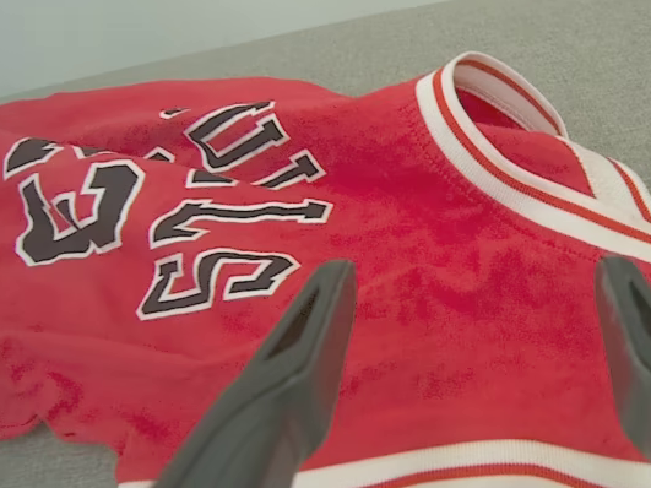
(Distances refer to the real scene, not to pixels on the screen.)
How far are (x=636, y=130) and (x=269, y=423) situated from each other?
23.6 cm

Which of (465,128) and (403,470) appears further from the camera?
(465,128)

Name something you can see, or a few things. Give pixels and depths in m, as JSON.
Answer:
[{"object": "garment", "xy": [201, 264], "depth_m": 0.235}]

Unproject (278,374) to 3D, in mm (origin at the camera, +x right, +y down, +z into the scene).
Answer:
(-6, 18, 89)

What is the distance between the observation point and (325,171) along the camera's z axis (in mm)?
255

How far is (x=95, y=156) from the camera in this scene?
0.292 m

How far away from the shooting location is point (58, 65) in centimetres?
70.7

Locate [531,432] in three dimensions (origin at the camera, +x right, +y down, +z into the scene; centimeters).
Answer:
(6.0, 5.6, 16.9)

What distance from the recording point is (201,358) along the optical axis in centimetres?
20.9

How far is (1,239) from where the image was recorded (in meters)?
0.318

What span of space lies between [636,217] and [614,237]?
12 millimetres

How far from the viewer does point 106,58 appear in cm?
69.7

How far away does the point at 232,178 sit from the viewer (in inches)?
11.04

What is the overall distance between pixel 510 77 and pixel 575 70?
93 millimetres

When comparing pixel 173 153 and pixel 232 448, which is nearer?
pixel 232 448

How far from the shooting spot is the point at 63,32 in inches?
26.97

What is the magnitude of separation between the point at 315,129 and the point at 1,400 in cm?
14.2

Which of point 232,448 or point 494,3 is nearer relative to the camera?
point 232,448
